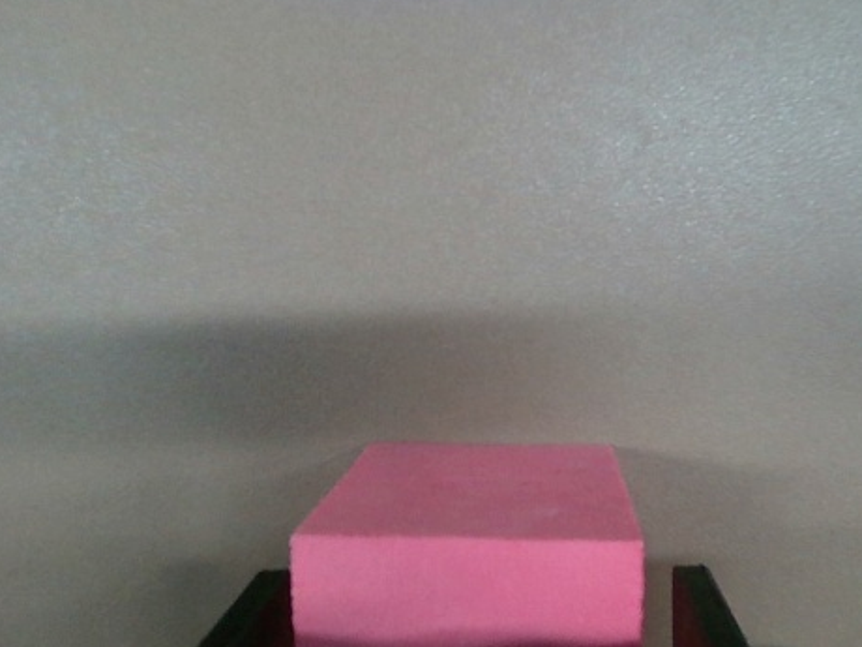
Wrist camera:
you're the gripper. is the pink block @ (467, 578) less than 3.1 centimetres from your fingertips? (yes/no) no
